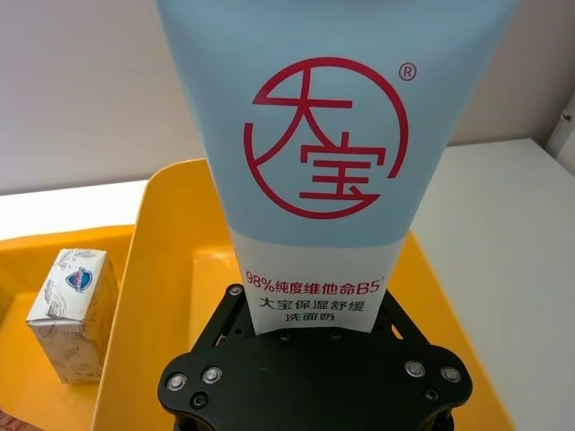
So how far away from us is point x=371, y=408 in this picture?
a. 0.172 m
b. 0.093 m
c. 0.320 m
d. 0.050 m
b
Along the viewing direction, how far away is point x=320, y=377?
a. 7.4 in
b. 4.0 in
b
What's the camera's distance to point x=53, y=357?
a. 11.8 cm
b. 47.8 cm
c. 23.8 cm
c
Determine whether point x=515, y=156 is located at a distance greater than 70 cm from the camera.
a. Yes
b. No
b
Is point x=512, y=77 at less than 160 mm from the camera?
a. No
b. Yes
a
